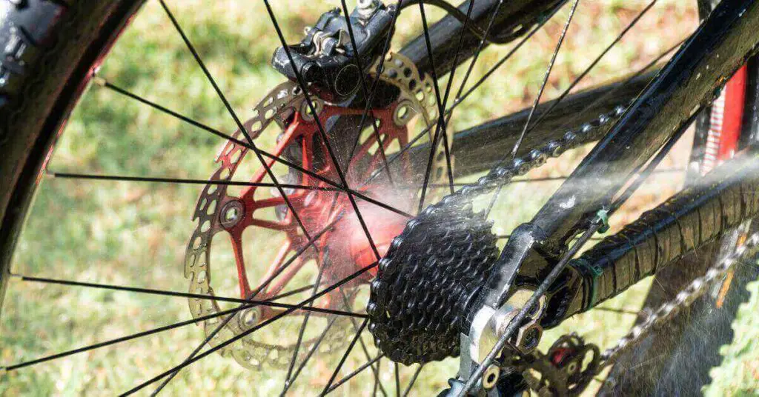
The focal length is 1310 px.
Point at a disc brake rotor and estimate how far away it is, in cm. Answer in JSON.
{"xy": [307, 209], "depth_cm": 75.4}
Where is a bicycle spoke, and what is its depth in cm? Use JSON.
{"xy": [181, 295], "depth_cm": 65.9}
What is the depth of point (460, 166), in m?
0.816
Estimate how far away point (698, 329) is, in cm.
81.2
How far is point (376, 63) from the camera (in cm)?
75.6
